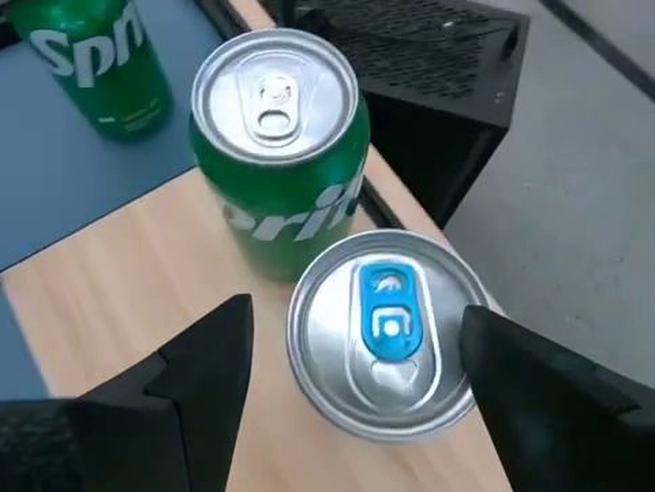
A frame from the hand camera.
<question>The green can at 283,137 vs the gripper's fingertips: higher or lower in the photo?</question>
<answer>higher</answer>
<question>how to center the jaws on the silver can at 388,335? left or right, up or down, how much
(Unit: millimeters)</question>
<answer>right by 4 mm, down by 7 mm</answer>
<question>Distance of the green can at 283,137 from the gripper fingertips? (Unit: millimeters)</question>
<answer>65 mm</answer>
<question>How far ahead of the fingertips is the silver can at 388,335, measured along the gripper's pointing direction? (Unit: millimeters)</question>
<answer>6 mm</answer>
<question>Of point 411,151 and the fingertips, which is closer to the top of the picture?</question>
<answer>point 411,151</answer>
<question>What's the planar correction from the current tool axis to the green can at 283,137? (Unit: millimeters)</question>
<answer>left by 26 mm, up by 40 mm</answer>
